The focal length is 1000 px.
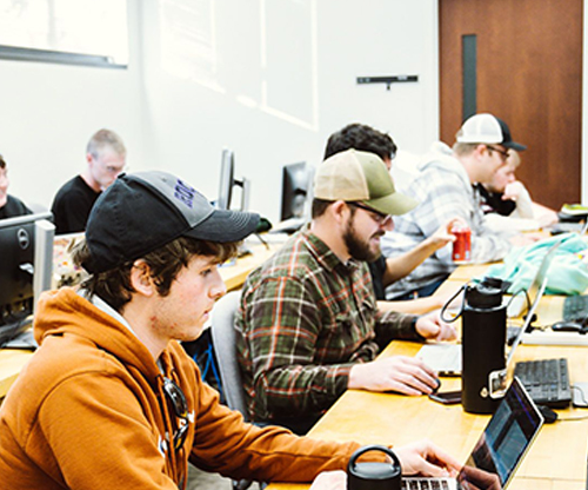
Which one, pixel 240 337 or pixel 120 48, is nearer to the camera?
pixel 240 337

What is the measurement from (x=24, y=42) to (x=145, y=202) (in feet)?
16.1

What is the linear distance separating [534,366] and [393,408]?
466mm

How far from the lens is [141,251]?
152 cm

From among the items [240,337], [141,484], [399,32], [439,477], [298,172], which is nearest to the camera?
[141,484]

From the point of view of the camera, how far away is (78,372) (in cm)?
138

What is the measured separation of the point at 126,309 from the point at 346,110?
5.80 metres

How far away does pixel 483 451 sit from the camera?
1658 millimetres

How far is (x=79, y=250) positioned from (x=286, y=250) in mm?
1026

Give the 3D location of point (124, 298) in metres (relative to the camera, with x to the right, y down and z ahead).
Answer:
(-0.27, 0.09, 1.58)

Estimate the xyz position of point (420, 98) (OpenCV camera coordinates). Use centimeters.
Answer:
(88, -102, 714)

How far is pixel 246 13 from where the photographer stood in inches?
291

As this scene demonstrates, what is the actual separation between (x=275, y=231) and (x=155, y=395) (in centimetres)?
413

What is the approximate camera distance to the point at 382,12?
23.5 ft

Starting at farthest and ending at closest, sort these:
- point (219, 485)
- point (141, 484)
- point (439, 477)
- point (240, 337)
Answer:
point (219, 485)
point (240, 337)
point (439, 477)
point (141, 484)

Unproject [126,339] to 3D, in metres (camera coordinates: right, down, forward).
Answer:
(-0.25, 0.14, 1.49)

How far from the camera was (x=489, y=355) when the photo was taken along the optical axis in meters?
2.10

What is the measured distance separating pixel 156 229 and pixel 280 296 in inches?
37.6

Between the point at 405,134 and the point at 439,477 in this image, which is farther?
the point at 405,134

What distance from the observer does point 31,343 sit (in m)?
3.02

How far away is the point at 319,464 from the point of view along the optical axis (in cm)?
178

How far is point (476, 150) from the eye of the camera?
16.7ft

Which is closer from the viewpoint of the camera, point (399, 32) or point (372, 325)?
point (372, 325)
